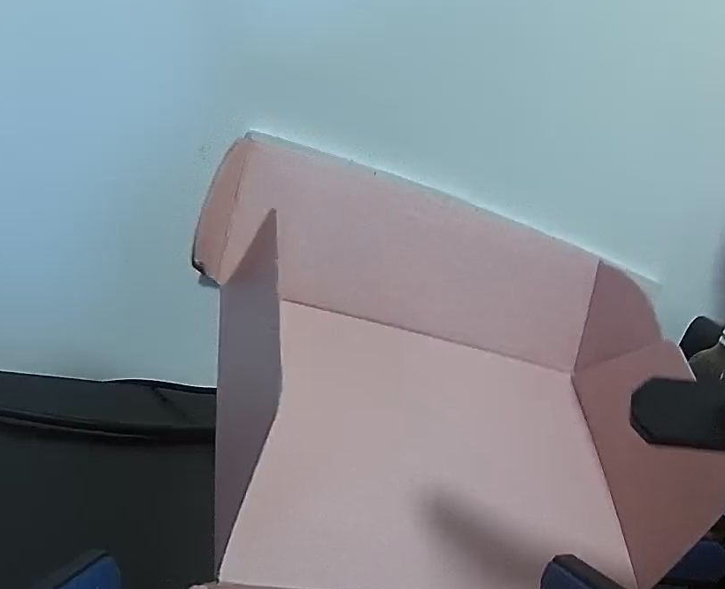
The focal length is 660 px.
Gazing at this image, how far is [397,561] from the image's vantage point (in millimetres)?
183

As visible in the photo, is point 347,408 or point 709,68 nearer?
point 347,408

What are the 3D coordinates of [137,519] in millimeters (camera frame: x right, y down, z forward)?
(-93, 91, 251)

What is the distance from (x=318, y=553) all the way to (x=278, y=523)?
0.014 m

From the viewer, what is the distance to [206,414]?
356 mm

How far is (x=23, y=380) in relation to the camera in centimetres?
31.7

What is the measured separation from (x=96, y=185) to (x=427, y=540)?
25.2 cm

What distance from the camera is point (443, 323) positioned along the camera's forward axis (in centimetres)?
26.9

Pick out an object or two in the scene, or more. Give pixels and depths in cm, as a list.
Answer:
- pink box (418, 446): 22.3 cm

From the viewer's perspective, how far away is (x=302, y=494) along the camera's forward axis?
187 millimetres

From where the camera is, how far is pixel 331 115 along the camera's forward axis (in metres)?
0.384

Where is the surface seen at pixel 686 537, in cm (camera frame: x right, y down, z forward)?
(11.6, 8.1, 20.3)

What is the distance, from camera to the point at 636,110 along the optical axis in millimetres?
500

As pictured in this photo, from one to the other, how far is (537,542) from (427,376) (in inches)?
2.97

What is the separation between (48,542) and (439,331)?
0.176 metres

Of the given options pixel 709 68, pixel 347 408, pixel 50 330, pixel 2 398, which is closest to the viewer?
pixel 347 408

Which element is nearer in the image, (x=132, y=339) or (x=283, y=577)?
(x=283, y=577)

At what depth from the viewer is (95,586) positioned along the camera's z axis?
112 mm
